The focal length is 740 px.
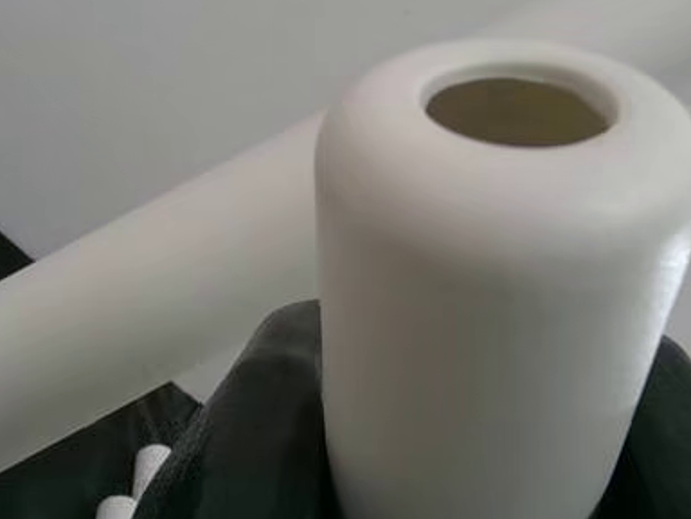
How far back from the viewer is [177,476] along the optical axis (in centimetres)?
6.1

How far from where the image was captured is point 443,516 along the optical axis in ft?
0.198

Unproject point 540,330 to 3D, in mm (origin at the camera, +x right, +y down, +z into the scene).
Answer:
(14, 5, 52)

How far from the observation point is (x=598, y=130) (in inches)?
2.46

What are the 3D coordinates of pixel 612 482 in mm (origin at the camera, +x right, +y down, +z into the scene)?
(24, 20, 65)

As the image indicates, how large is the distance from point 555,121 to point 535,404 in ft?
0.086

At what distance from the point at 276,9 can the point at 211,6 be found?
41mm

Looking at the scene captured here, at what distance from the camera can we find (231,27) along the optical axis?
48.5 cm

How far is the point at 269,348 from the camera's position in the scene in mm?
74

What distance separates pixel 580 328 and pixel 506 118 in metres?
0.023

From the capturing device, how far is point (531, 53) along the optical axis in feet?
0.216

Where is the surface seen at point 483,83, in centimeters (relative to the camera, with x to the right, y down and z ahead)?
(1.2, -1.6, 6.5)

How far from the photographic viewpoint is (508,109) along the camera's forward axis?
6.6 centimetres

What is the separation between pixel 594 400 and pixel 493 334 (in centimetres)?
1.1

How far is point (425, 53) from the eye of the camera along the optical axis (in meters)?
0.067

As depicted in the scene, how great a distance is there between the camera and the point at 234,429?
63 millimetres

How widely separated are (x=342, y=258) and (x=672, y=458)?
0.033 m

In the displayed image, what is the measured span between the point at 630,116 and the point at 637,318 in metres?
0.017
